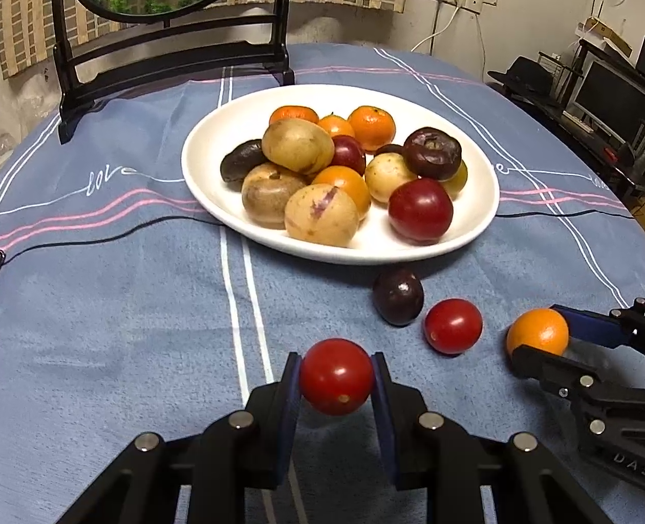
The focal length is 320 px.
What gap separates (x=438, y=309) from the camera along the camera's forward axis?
15.5 cm

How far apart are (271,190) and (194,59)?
0.367 meters

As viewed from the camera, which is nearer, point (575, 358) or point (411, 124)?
point (575, 358)

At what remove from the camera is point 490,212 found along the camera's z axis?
194mm

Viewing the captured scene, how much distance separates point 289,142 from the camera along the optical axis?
17.3 cm

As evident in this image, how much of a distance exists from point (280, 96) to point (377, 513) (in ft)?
1.156

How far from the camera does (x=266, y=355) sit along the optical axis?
153mm

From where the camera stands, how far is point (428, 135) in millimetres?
193

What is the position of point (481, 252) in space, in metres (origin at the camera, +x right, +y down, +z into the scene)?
(0.117, -0.009, 0.211)

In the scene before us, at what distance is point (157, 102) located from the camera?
1.142 ft

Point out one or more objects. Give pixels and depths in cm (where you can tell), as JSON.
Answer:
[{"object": "red tomato", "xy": [337, 384], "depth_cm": 9.6}, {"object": "dark purple fruit", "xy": [398, 297], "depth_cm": 16.0}, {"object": "blue striped tablecloth", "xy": [104, 314], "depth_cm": 15.6}, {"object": "white plate", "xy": [477, 212]}, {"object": "dark wooden mirror stand", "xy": [170, 63]}]

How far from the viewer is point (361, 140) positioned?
10.22 inches

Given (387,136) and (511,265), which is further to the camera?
(387,136)

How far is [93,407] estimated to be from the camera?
0.120m

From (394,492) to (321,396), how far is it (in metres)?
0.069

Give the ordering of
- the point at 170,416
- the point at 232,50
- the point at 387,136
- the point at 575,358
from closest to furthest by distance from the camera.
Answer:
the point at 170,416
the point at 575,358
the point at 387,136
the point at 232,50

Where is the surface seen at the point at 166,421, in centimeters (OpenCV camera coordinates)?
(-7.6, 7.5, 12.4)

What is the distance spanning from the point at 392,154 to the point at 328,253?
0.100 meters
